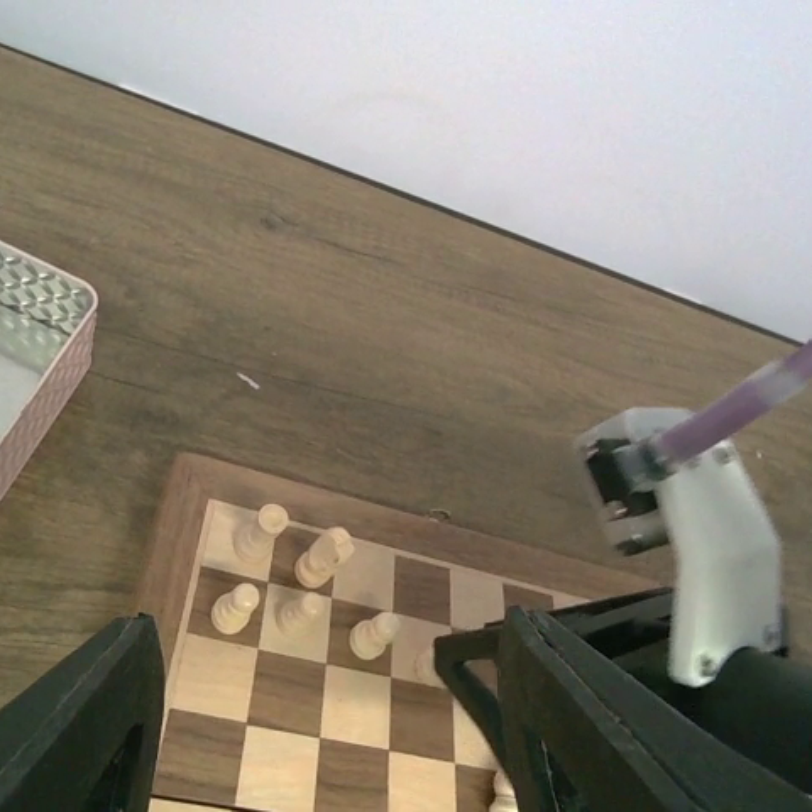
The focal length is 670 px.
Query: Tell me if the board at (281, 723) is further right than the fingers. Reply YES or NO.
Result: NO
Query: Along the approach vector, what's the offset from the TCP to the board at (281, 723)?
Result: approx. 11.5 cm
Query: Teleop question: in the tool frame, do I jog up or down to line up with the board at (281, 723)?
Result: down
